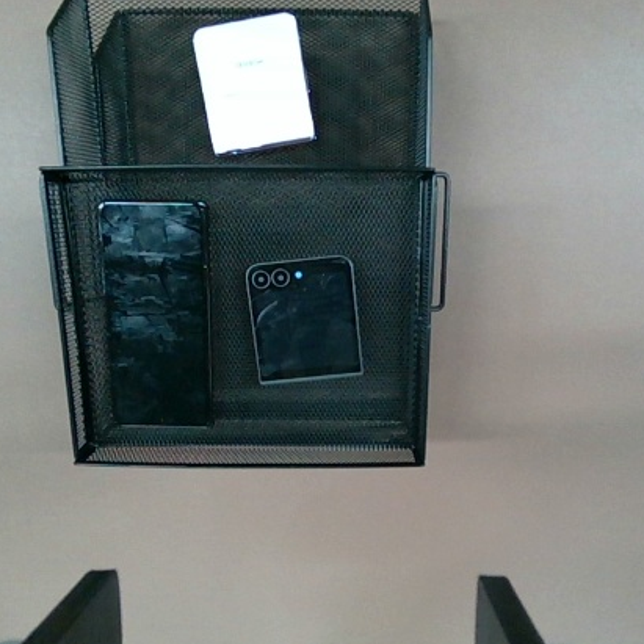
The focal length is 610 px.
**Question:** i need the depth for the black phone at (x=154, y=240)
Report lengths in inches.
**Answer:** Around 15.8 inches.

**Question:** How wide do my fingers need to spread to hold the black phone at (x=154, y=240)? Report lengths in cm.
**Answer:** Around 6.8 centimeters, I'd say.

